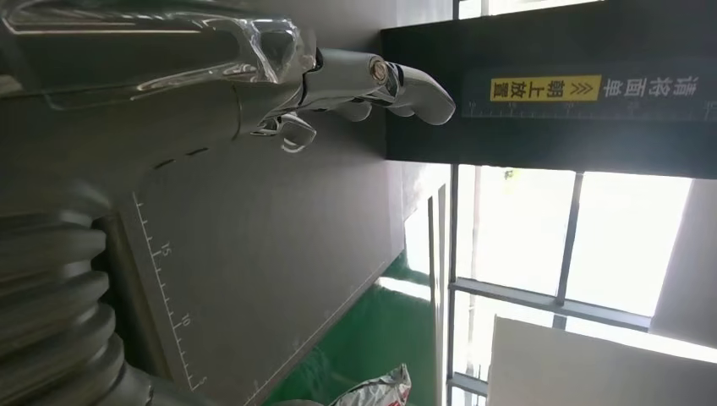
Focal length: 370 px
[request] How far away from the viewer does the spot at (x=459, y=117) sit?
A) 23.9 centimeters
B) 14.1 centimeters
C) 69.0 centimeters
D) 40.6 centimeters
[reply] D)
